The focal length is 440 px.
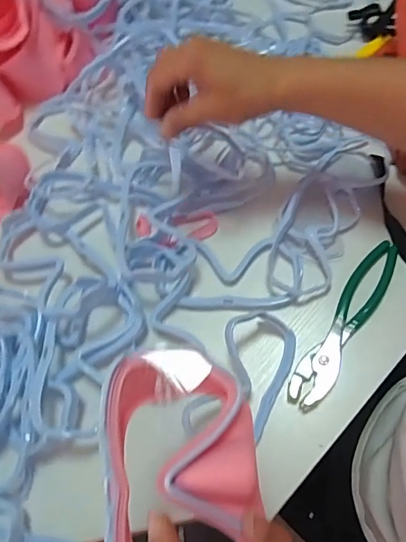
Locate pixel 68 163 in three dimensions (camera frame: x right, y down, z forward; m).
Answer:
(-0.145, -0.113, 0.573)

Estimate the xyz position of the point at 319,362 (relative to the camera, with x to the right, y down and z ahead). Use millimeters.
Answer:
(118, 95, 416)

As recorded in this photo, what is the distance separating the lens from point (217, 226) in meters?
0.510

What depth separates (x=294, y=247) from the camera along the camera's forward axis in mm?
476

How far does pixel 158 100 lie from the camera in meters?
0.419

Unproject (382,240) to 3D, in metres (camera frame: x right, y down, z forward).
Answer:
(0.202, -0.030, 0.470)

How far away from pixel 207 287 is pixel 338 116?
213mm

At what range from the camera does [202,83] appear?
0.398 meters

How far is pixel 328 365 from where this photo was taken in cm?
41.1

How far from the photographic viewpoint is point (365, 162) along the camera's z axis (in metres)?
0.514

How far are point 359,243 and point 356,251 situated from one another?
0.012 m

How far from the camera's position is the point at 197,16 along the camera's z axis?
61.1cm

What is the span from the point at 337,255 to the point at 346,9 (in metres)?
0.362

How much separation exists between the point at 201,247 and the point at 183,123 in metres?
0.128

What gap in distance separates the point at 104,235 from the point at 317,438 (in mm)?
361

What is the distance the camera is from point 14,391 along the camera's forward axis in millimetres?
427

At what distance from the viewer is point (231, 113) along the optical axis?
40.3 centimetres
